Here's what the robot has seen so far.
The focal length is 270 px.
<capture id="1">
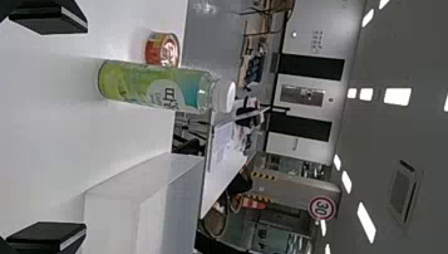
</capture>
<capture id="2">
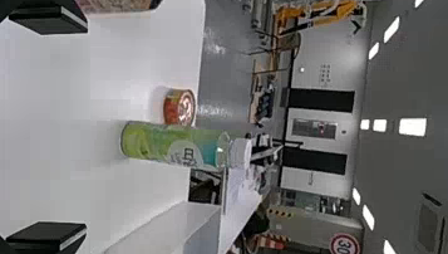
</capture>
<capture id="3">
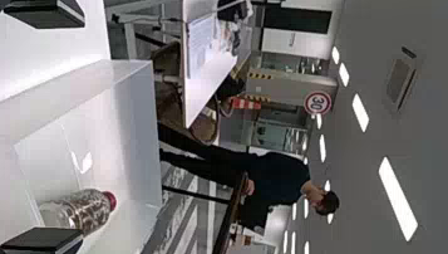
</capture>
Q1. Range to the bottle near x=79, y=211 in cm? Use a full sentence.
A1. The depth of the bottle near x=79, y=211 is 38.1 cm.

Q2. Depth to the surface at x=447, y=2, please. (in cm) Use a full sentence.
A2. Measured from the camera, the surface at x=447, y=2 is 299.1 cm away.

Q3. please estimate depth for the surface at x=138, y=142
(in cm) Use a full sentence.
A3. The depth of the surface at x=138, y=142 is 53.1 cm.

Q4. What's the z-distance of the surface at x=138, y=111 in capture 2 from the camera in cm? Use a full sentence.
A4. Seen from the camera, the surface at x=138, y=111 in capture 2 lies at a depth of 41.4 cm.

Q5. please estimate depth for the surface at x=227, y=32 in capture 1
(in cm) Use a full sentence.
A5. Along the camera's viewing axis, the surface at x=227, y=32 in capture 1 is 382.7 cm out.

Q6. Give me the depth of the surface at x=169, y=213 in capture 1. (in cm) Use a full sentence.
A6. Seen from the camera, the surface at x=169, y=213 in capture 1 lies at a depth of 45.1 cm.

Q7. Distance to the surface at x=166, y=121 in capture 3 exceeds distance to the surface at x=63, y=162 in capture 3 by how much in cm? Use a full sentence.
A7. Measured from the camera, the surface at x=166, y=121 in capture 3 sits behind the surface at x=63, y=162 in capture 3 by 126.0 cm.

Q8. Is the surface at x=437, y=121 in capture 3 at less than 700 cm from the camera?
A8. Yes.

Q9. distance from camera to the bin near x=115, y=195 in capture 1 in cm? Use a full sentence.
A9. The depth of the bin near x=115, y=195 in capture 1 is 36.6 cm.

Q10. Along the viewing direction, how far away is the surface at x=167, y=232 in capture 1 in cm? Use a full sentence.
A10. The surface at x=167, y=232 in capture 1 has a depth from the camera of 46.1 cm.

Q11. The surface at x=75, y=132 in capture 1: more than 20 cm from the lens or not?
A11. Yes.

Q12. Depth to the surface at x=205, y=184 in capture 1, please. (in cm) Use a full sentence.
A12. The camera sees the surface at x=205, y=184 in capture 1 at a depth of 133.1 cm.

